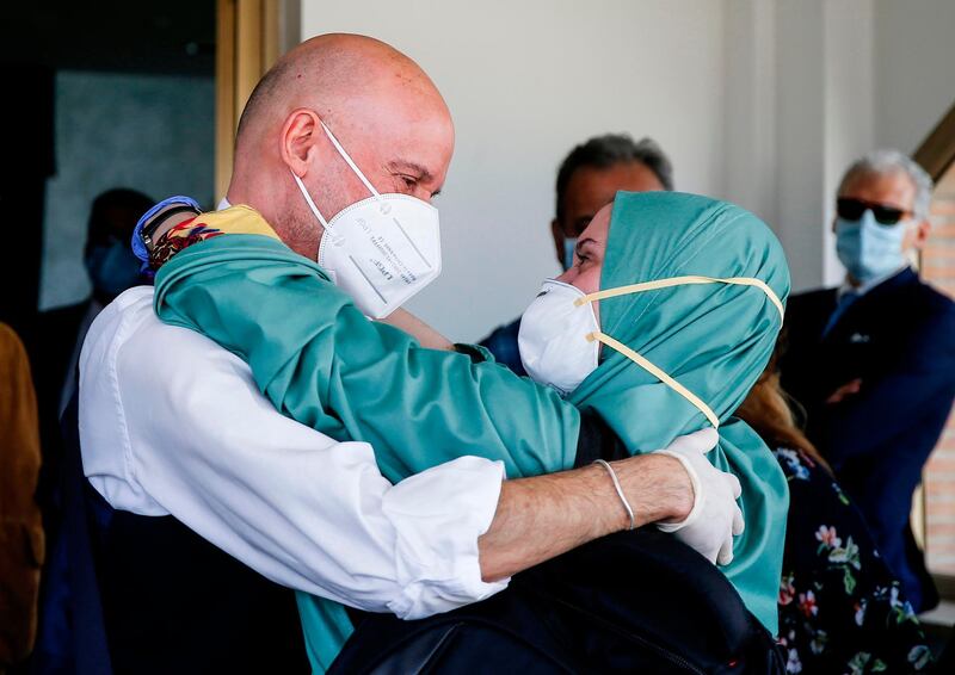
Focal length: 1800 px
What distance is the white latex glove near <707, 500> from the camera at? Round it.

1.7 metres.

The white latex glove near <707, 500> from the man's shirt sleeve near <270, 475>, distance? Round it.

0.4 metres.

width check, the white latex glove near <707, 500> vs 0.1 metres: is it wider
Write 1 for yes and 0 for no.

0

